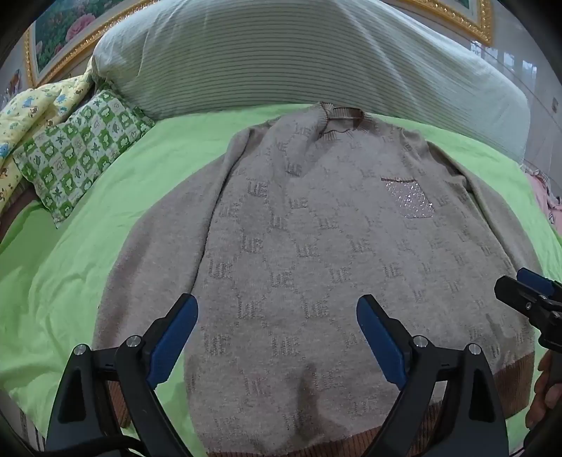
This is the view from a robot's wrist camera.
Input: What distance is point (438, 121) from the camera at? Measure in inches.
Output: 15.6 in.
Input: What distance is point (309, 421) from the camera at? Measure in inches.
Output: 5.2 in.
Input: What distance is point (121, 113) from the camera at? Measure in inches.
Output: 14.2 in.
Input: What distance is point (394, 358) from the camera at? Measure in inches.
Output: 2.6 in.
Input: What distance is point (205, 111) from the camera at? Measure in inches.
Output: 17.0 in.
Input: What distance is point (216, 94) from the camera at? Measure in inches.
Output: 15.8 in.
